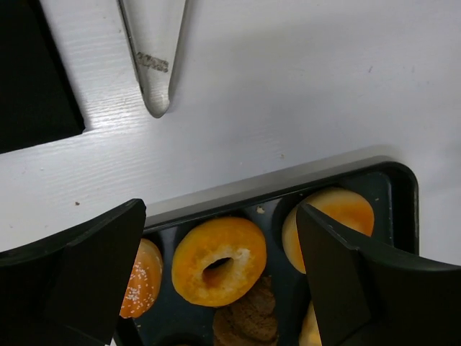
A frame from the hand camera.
**To grasp the orange donut at (235, 239), what opening width is needed? Use m.**
0.088

